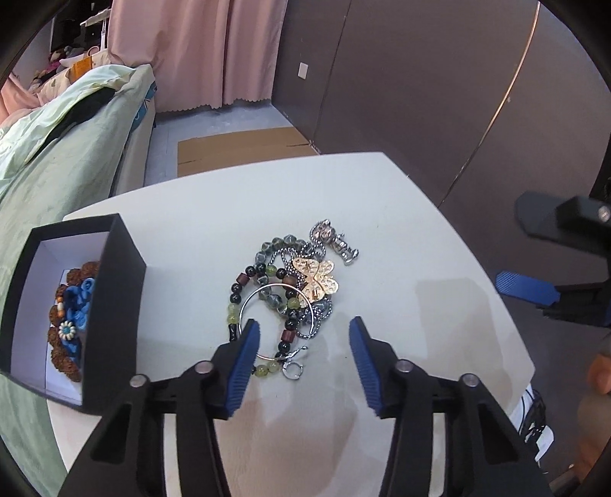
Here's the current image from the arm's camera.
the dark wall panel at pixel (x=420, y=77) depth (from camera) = 18.7 inches
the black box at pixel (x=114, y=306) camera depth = 4.0 inches
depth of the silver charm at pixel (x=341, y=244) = 7.7 inches
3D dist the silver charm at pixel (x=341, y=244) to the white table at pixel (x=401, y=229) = 3.2 inches
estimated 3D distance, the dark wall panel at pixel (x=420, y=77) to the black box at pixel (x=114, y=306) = 32.5 inches
